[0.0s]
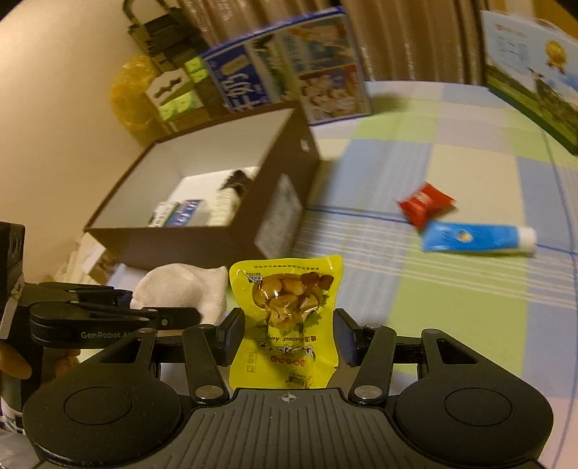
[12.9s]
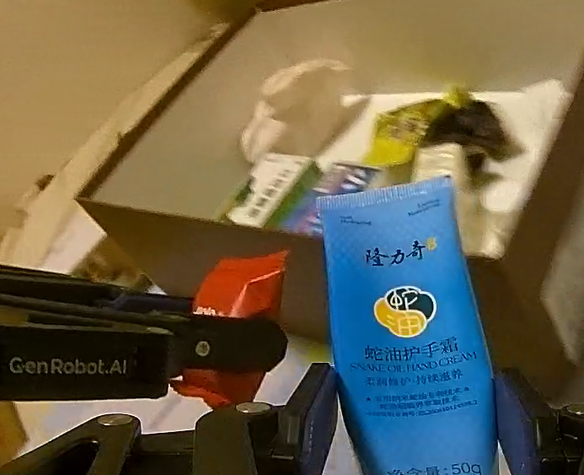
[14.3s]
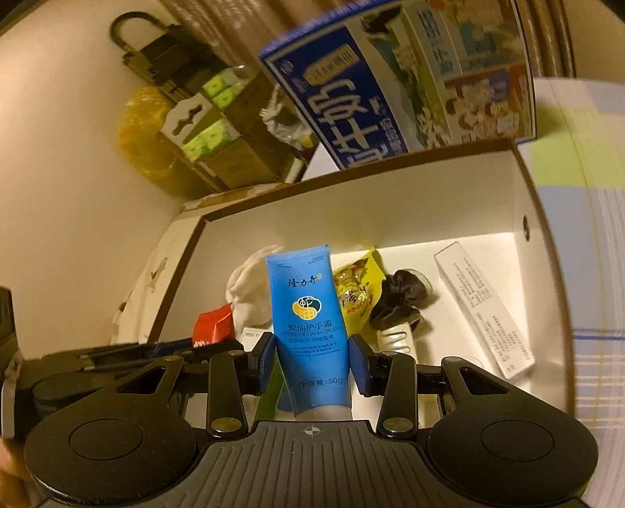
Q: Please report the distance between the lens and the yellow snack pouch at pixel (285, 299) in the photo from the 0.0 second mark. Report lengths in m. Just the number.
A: 0.154
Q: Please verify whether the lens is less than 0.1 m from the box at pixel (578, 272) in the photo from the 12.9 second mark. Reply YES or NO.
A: NO.
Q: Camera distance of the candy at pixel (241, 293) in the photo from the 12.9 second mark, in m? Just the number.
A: 0.234
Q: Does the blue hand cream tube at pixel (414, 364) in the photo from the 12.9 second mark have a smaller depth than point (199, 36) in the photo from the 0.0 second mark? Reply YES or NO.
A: YES.
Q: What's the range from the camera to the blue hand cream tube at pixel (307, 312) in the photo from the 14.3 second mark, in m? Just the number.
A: 0.157
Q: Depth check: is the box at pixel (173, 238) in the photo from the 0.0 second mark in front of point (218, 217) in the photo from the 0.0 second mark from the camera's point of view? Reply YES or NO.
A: YES.
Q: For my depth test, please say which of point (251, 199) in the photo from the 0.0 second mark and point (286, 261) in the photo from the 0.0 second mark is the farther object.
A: point (251, 199) in the photo from the 0.0 second mark
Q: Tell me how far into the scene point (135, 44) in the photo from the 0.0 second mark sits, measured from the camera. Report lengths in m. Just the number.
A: 1.199
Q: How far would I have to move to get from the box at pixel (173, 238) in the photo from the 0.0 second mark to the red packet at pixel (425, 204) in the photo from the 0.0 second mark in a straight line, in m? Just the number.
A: 0.285
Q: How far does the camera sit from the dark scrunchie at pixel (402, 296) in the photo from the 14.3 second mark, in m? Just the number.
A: 0.242
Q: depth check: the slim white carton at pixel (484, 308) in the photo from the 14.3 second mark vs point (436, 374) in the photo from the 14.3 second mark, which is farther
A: slim white carton at pixel (484, 308) in the photo from the 14.3 second mark
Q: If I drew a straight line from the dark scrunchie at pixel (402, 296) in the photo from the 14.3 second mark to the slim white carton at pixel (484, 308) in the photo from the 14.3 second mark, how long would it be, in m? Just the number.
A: 0.073
